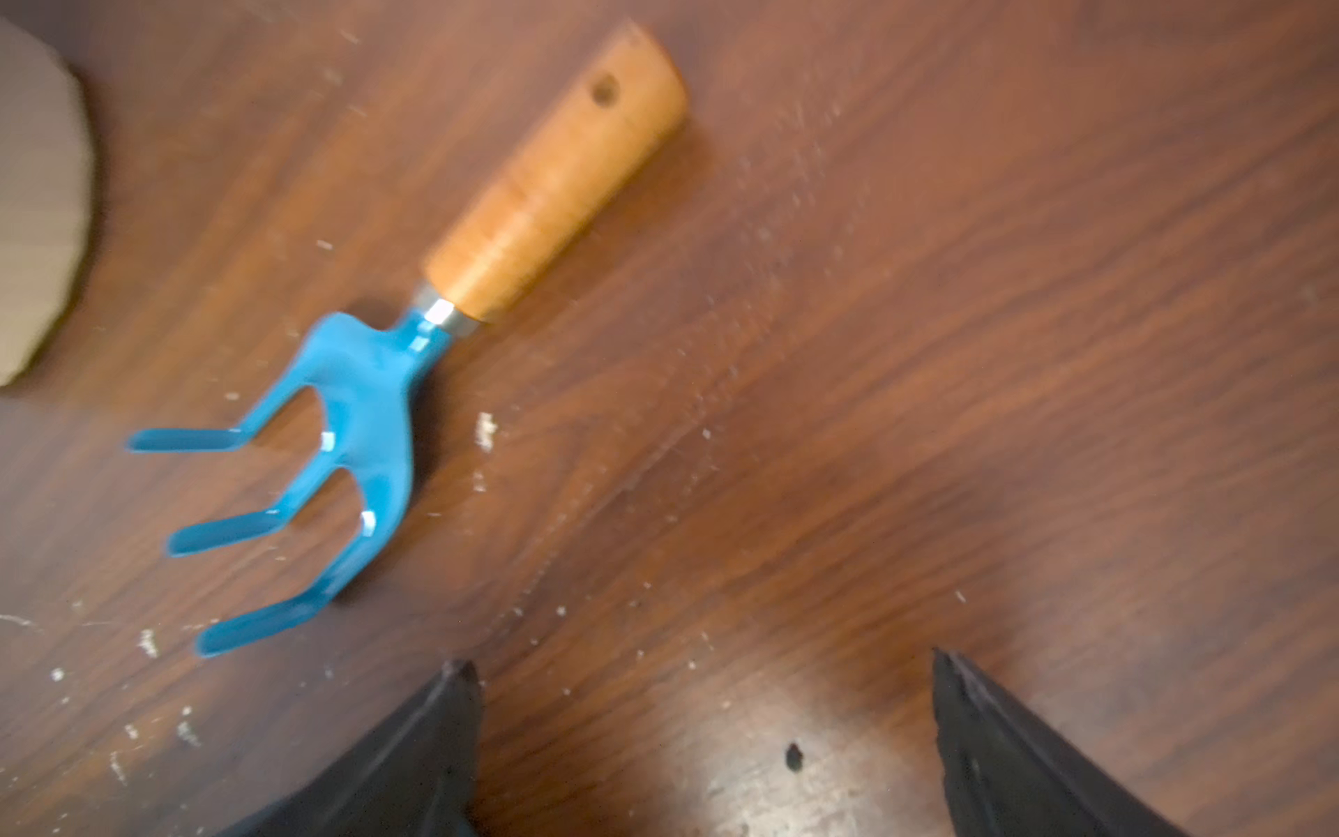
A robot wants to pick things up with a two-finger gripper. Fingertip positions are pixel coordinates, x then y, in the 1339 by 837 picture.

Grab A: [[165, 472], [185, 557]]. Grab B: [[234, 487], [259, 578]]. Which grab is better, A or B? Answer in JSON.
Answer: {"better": "B", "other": "misses"}

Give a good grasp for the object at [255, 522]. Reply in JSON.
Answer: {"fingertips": [[242, 483], [262, 573]]}

